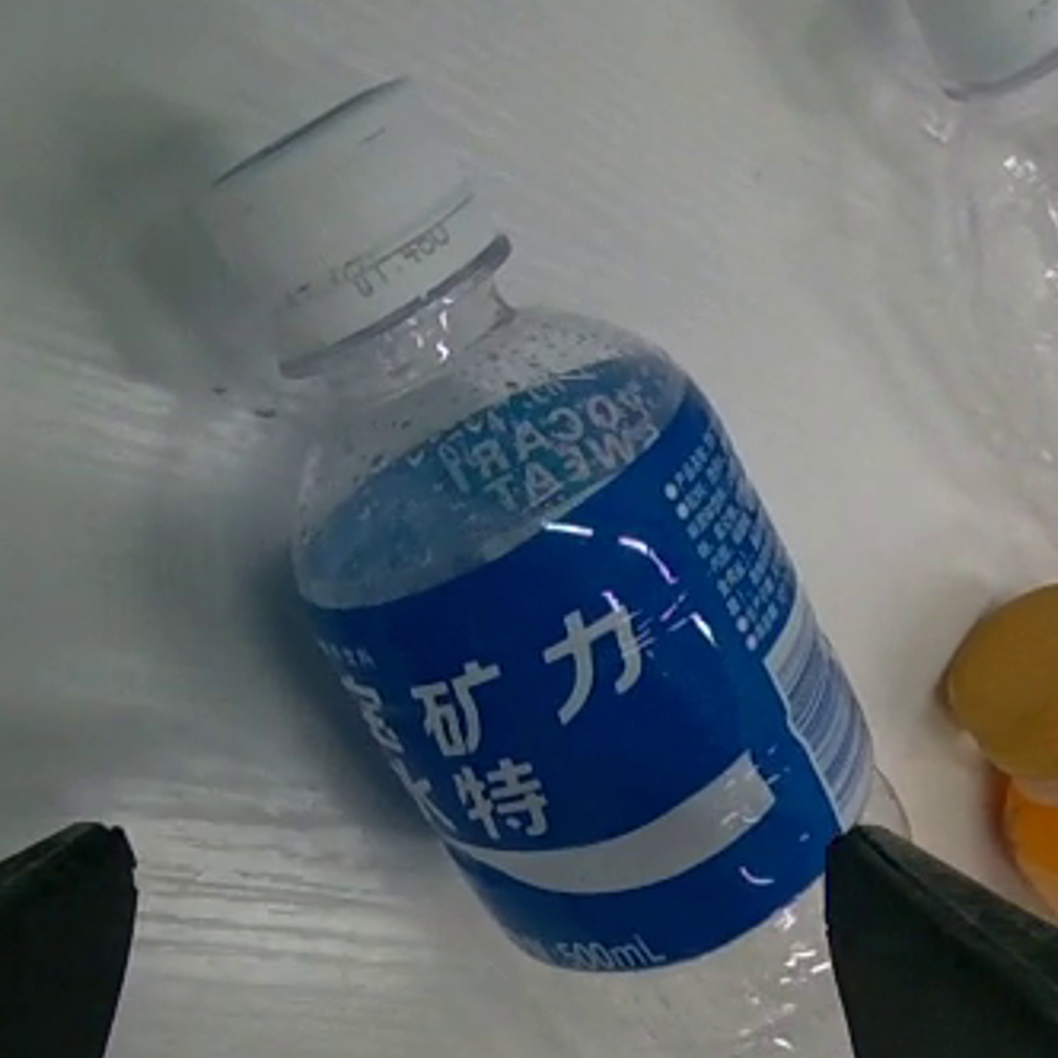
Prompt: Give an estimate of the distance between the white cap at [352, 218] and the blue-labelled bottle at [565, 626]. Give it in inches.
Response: About 2.0 in

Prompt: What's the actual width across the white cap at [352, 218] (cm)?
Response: About 2.9 cm

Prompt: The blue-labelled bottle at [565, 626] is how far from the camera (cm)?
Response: About 14.4 cm

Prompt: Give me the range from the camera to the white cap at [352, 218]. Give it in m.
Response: About 0.139 m

